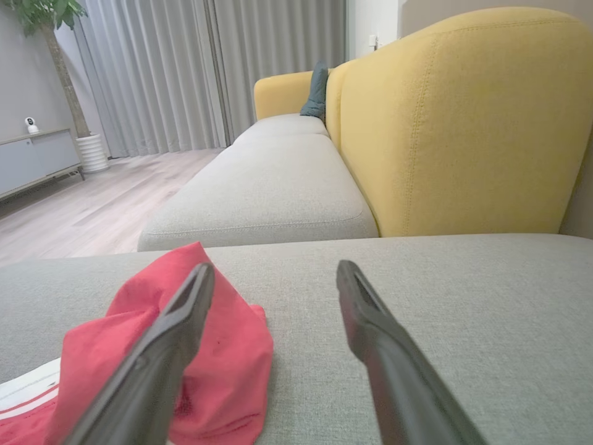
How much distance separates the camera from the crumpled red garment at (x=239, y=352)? 0.207 metres.
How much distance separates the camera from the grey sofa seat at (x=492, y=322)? 0.290 metres.
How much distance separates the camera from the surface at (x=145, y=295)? 0.203 metres.
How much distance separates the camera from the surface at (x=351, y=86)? 1.190 metres.
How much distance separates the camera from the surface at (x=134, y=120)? 3.729 metres.
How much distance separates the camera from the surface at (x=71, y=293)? 0.386 metres.
